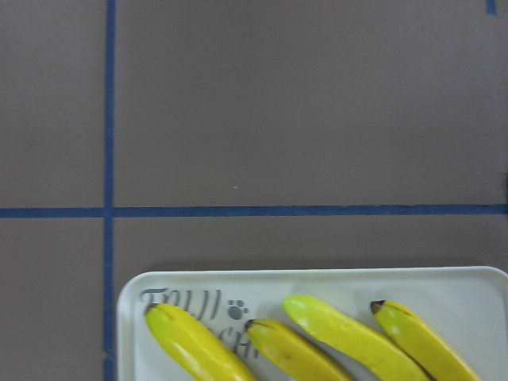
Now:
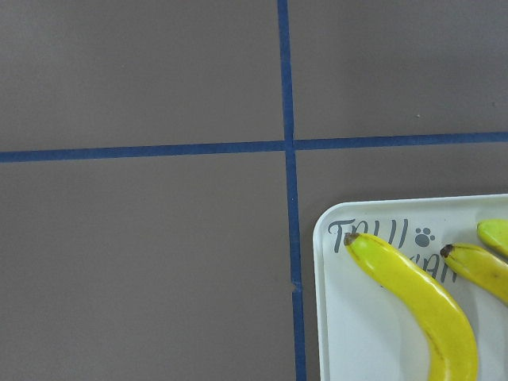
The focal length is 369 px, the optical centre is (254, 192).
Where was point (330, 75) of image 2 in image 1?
[152, 147]
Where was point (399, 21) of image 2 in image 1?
[222, 96]
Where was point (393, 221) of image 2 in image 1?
[206, 291]
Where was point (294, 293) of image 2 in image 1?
[105, 361]
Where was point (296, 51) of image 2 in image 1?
[121, 124]
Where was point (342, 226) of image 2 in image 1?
[154, 294]
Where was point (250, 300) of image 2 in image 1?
[59, 364]
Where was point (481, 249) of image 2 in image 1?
[278, 327]
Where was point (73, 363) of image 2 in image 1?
out of view
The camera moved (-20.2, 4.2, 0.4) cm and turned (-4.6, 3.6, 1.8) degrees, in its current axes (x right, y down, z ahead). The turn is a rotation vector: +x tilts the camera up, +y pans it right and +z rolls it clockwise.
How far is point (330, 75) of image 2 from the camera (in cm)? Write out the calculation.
Same point in image 1: (152, 147)
Lens distortion: small
Corrected for the turn = (152, 147) rotated by (4.6, -3.6, -1.8) degrees = (123, 119)
Parallax in x = 123 - 330 = -207 px
Pixels from centre = 123 - 254 = -131 px
Depth = (focal length * move right - pixels from centre * move ahead) / parallax = (369 * (-20.2) - (-131) * 0.4) / (-207) = (-7453.8 - (-52.4)) / (-207) = -7401.4 / (-207) = 35.8 cm
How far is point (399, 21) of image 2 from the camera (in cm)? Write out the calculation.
Same point in image 1: (222, 96)
Lens distortion: small
Corrected for the turn = (222, 96) rotated by (4.6, -3.6, -1.8) degrees = (194, 64)
Parallax in x = 194 - 399 = -205 px
Pixels from centre = 194 - 254 = -60 px
Depth = (focal length * move right - pixels from centre * move ahead) / parallax = (369 * (-20.2) - (-60) * 0.4) / (-205) = (-7453.8 - (-24)) / (-205) = -7429.8 / (-205) = 36.2 cm
